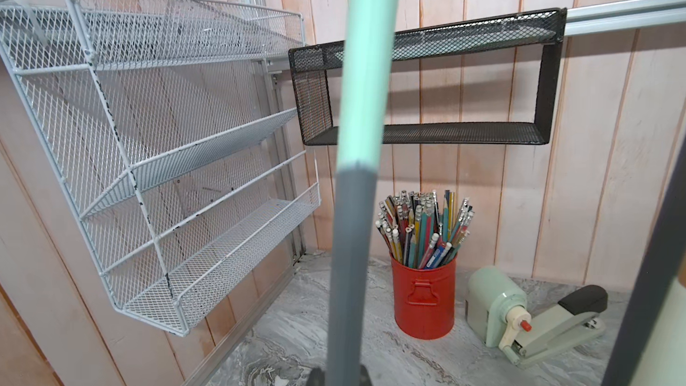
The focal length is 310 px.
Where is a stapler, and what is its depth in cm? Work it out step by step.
Pixel: (529, 339)
Endpoints: (465, 310), (601, 334)
Size in pixels = sqrt((601 - 465)^2 + (334 - 310)^2) = 138 px
Physical size ≈ 17.7 cm
Depth = focal length * physical size / size in pixels = 310 * 17.7 / 138 = 39.8 cm
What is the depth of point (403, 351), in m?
0.432
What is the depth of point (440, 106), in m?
0.517
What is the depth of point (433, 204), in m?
0.397
